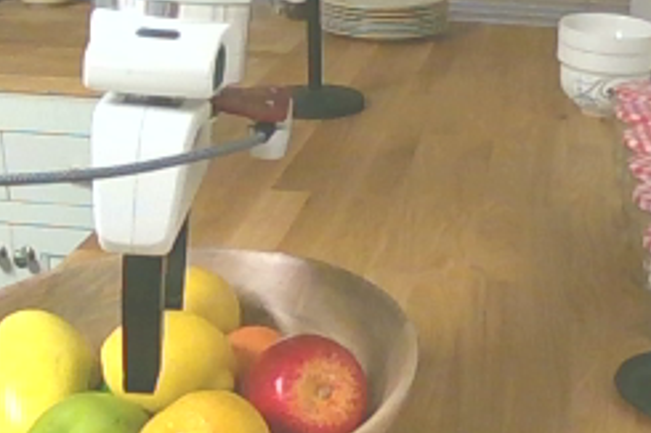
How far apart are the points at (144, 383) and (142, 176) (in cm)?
14.4
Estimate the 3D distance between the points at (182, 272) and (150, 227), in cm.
15.6
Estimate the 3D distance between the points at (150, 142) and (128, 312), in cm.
11.4
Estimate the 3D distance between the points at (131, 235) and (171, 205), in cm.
2.4
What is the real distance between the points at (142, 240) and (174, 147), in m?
0.049
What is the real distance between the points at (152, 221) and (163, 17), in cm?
11.2
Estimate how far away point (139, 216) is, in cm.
51.4
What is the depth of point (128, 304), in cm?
56.8
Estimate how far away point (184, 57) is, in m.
0.524
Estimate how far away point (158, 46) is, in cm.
52.9
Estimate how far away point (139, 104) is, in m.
0.519
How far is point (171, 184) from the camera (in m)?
0.514
